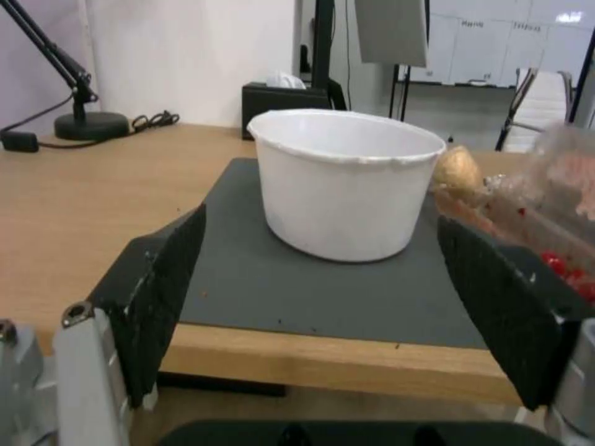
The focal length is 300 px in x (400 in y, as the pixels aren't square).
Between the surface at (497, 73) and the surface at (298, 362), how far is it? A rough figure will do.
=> I get 327cm.
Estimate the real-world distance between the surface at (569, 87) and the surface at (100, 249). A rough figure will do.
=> That's roughly 317cm.
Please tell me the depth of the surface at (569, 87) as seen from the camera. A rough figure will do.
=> It's 231cm away.
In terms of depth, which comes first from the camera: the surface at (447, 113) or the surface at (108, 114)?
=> The closer one is the surface at (108, 114).
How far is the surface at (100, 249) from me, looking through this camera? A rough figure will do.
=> About 32cm.
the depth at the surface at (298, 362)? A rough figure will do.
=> Close to 23cm.
